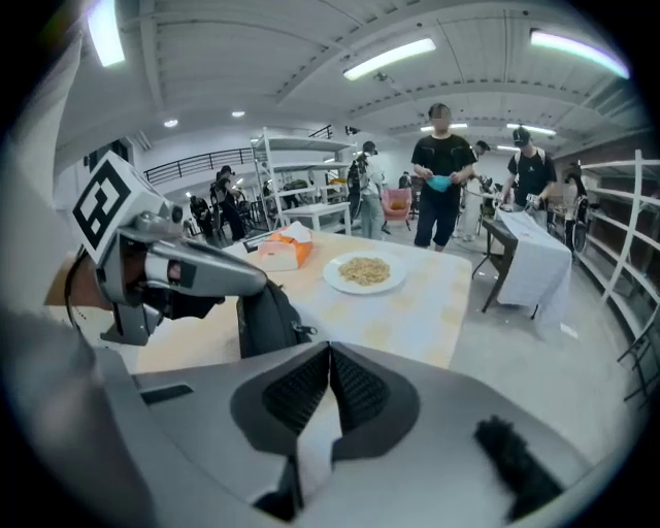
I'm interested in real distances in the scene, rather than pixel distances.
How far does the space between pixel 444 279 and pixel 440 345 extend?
0.141 metres

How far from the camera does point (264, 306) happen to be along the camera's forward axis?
134 mm

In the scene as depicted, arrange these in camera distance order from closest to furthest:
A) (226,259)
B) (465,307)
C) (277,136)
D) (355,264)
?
(226,259)
(465,307)
(355,264)
(277,136)

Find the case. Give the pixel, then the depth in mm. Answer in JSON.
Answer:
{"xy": [270, 323], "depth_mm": 126}

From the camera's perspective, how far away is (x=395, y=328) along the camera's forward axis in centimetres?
17.1

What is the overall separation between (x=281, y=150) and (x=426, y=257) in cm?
292.0

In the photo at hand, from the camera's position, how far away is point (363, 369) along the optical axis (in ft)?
0.229

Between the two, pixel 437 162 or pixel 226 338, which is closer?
pixel 226 338

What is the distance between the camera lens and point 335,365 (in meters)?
0.096

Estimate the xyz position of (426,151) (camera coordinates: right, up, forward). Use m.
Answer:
(0.828, 1.000, 1.068)

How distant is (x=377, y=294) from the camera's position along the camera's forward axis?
0.232 m

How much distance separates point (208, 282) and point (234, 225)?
3.104 metres

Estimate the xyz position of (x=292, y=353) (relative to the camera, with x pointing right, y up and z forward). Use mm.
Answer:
(-26, -57, 89)

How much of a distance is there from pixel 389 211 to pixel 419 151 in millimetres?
2011

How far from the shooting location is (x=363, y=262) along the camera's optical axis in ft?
0.983

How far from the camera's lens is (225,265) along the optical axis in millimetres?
113

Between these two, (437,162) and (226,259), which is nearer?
(226,259)

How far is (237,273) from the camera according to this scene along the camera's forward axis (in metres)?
0.120
